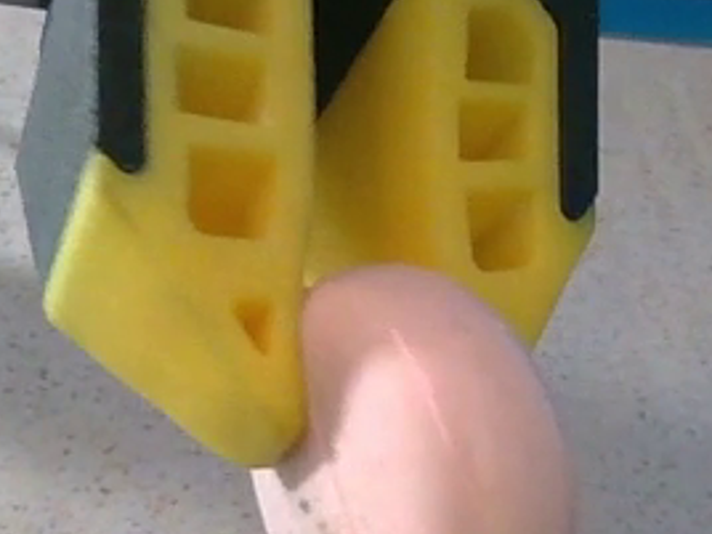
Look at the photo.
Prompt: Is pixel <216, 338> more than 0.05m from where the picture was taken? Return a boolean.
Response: true

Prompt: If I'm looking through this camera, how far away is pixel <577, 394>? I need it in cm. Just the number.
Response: 52.5

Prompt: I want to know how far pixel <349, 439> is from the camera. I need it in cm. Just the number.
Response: 11.2

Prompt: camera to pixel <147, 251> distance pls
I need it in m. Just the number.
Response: 0.110

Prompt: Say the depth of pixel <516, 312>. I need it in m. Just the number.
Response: 0.130

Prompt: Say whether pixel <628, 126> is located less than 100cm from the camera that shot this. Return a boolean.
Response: true

